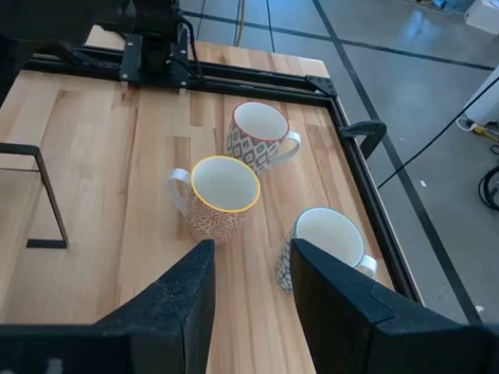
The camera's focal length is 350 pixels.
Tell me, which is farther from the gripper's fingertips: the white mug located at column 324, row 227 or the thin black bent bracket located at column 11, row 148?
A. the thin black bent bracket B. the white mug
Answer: B. the white mug
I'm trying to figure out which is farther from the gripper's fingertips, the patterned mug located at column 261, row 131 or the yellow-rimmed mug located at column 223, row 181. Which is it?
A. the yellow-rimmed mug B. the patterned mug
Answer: B. the patterned mug
